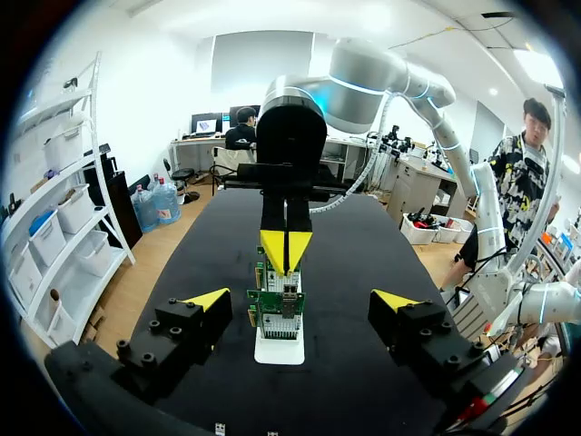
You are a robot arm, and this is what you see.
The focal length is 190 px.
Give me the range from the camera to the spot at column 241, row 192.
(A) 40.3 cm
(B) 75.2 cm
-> (B) 75.2 cm
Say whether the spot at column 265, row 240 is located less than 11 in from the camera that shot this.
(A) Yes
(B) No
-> (A) Yes
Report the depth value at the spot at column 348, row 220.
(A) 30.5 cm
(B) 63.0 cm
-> (B) 63.0 cm
